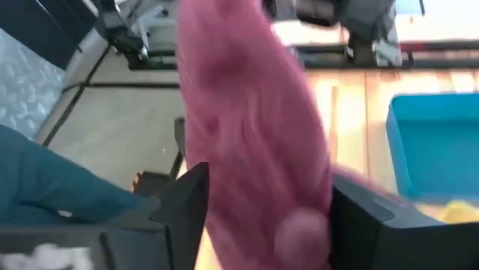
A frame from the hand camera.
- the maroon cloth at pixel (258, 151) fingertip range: 26 mm
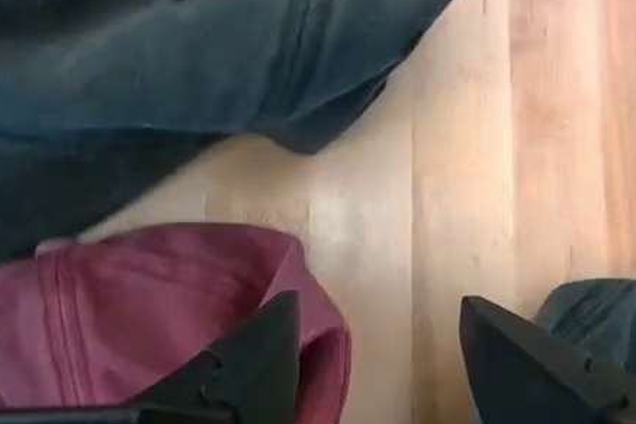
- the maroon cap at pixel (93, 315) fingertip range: 110 mm
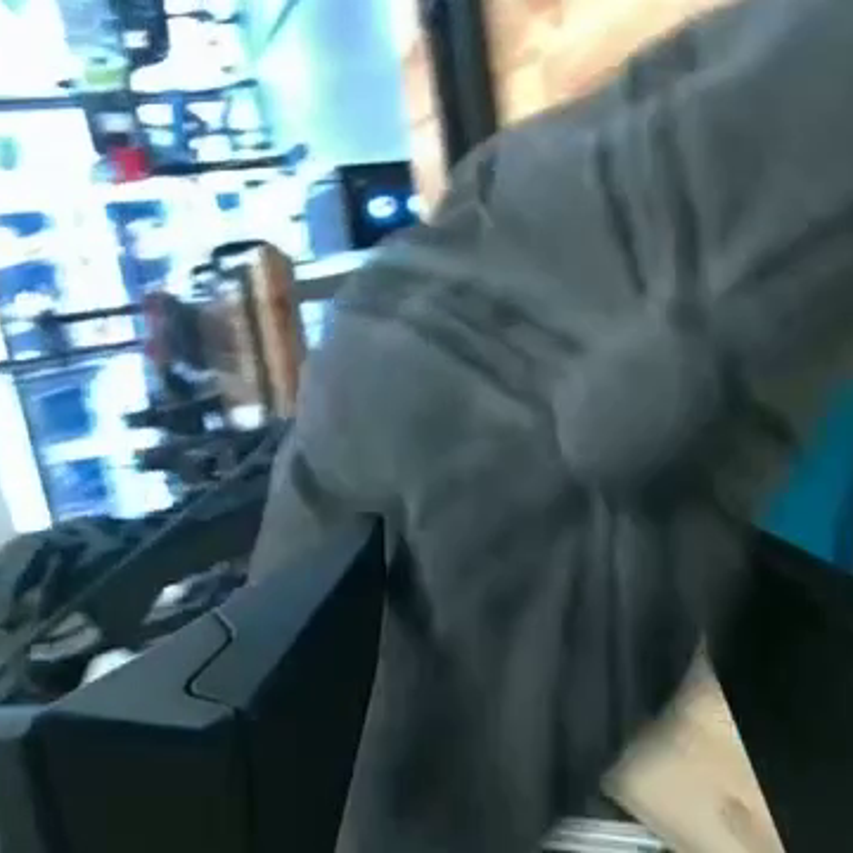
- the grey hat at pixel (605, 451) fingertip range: 23 mm
